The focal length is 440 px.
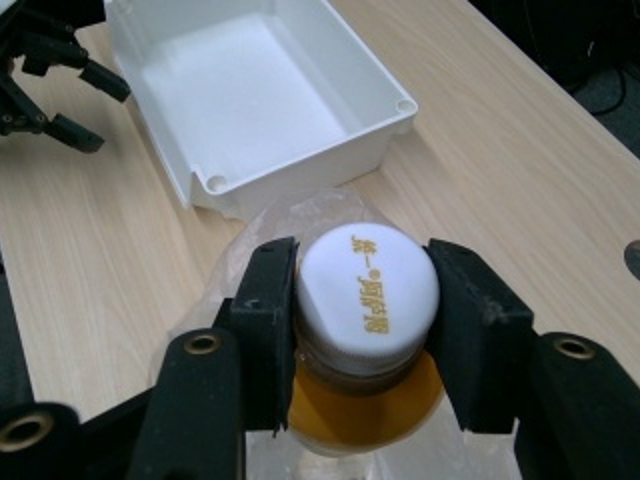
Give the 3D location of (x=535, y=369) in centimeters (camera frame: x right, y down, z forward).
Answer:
(3.3, 2.0, 6.6)

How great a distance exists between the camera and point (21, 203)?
0.407 metres

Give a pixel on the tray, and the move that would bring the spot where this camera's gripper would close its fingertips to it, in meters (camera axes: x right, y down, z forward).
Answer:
(195,181), offset (-0.106, -0.053, 0.227)

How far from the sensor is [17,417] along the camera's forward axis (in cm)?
5.6

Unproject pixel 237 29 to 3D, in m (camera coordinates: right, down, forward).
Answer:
(-0.102, -0.259, 0.530)

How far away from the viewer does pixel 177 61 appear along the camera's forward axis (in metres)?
0.502

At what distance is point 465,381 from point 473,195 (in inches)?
15.04

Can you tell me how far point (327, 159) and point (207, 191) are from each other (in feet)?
0.336

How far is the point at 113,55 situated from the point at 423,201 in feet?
1.282

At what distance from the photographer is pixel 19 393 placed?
43.5 cm

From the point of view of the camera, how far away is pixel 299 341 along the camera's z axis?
0.296ft

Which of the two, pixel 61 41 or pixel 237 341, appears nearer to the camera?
pixel 237 341

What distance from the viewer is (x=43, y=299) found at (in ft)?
1.193

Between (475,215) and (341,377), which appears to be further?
(475,215)

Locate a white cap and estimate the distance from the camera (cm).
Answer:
[369,293], 8.2 cm

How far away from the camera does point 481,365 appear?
71 mm

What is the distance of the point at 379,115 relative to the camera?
1.376 feet

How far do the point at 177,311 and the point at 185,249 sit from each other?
0.058 meters

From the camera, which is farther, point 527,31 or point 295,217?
point 527,31
